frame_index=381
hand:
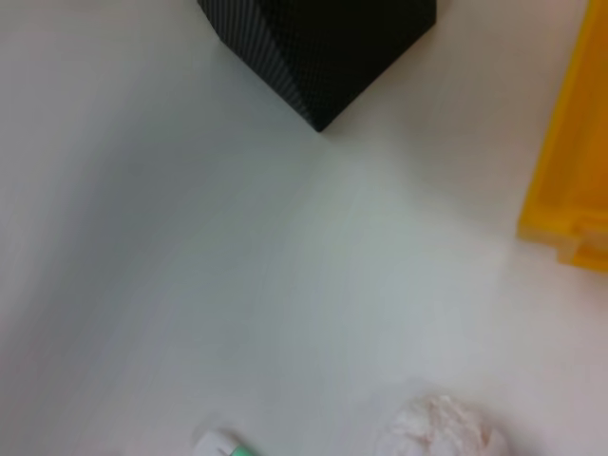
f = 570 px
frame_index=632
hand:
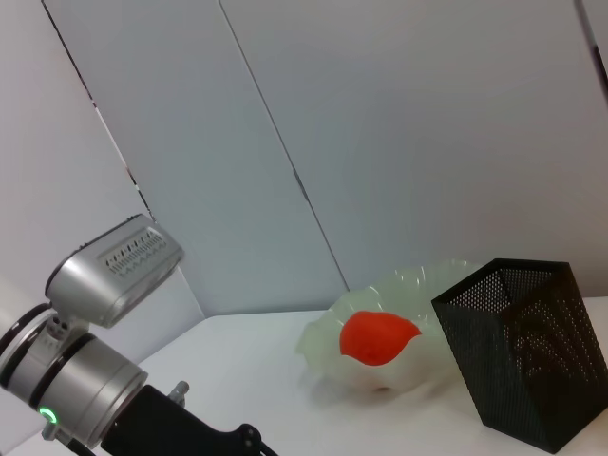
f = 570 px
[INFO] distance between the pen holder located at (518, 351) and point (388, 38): 373mm
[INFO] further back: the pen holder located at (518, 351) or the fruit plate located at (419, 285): the fruit plate
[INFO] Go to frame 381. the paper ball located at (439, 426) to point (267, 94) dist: 155mm
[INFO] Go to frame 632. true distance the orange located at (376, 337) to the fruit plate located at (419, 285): 143mm
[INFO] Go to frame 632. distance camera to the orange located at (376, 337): 555mm
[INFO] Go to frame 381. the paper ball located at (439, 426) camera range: 188mm
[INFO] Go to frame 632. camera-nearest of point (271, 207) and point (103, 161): point (271, 207)
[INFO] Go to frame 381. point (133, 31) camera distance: 282mm
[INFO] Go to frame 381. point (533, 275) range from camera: 214mm
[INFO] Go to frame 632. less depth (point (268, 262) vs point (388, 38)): point (388, 38)
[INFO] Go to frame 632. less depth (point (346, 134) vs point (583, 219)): point (583, 219)
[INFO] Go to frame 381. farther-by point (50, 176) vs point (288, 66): 69mm
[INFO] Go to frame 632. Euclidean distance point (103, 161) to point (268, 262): 372mm
